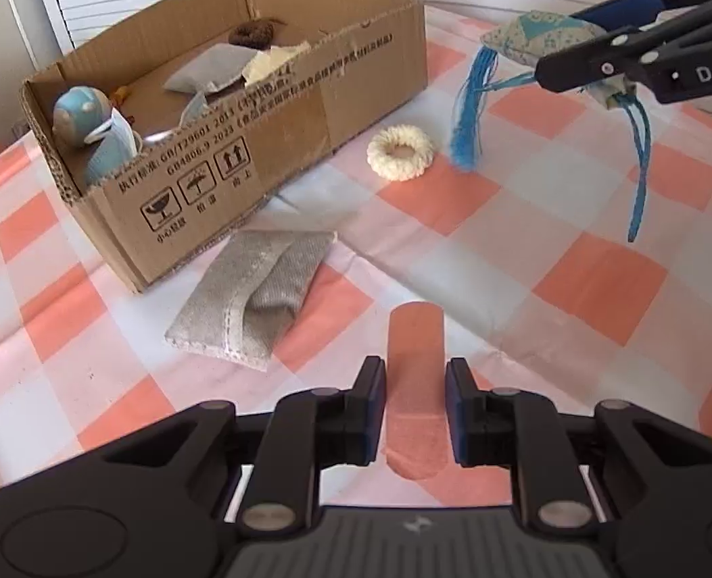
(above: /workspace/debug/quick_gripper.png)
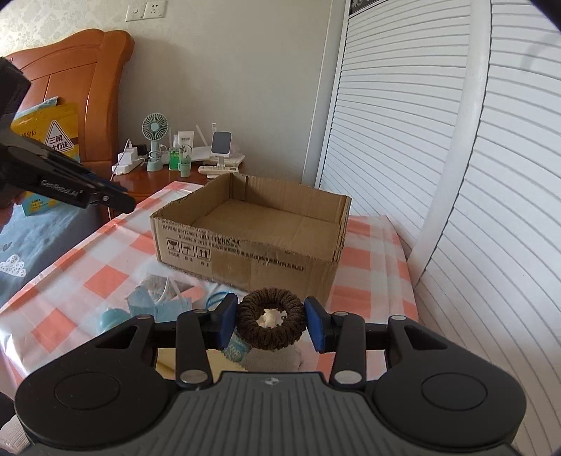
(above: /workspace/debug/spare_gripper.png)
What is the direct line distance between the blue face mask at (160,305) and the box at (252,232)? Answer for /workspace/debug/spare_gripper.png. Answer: around 0.264 m
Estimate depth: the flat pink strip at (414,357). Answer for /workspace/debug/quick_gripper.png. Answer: around 0.154 m
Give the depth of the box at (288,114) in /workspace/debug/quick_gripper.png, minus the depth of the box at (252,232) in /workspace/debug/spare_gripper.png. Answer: -0.172 m
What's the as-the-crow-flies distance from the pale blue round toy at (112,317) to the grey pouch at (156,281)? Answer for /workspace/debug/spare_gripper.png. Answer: around 0.095 m
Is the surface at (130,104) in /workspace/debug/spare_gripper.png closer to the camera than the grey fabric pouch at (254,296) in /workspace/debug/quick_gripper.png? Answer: no
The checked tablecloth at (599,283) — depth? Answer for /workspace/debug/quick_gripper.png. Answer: around 0.239 m
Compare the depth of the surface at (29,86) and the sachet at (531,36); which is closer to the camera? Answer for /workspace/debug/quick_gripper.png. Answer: the sachet at (531,36)
